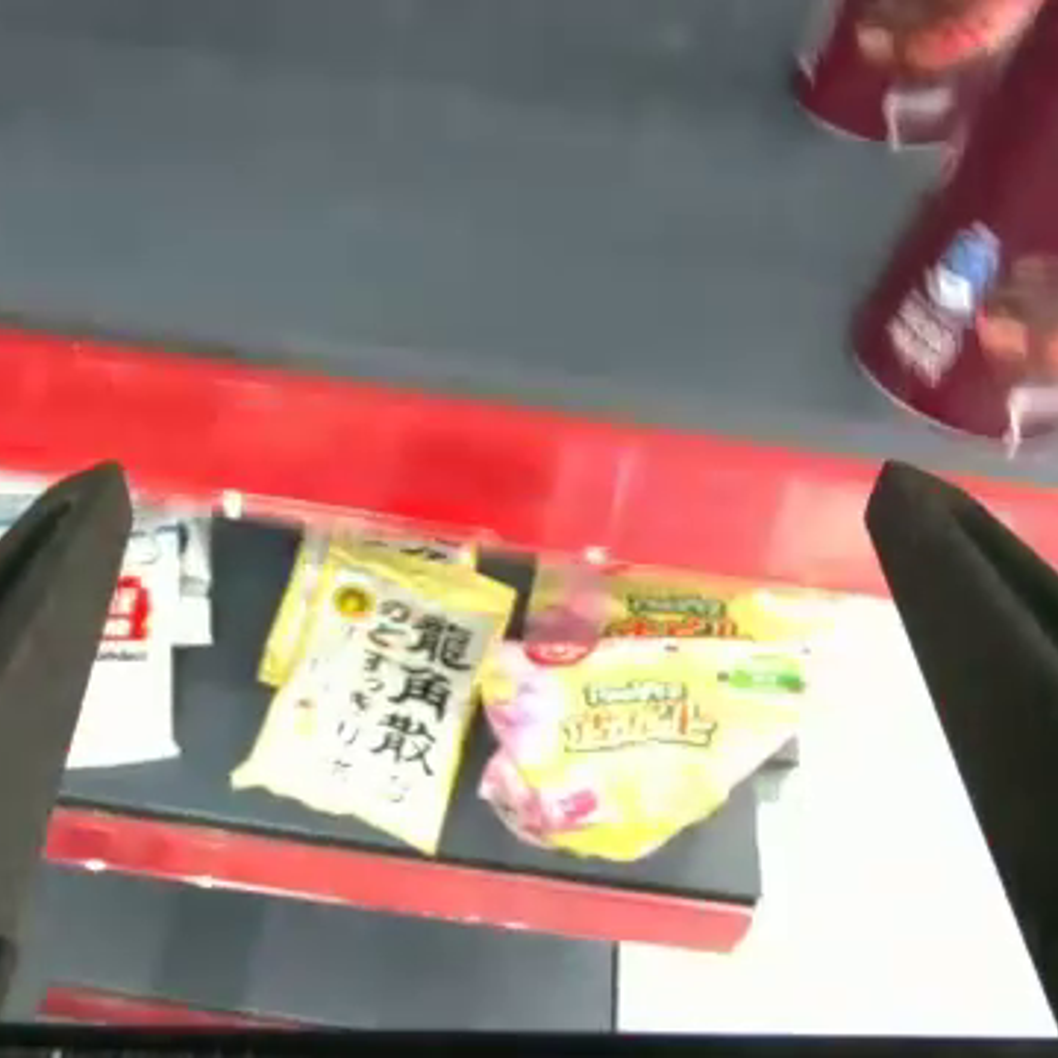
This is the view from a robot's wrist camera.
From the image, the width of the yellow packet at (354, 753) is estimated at 4.6 inches.
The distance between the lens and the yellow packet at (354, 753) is 23.7 inches.
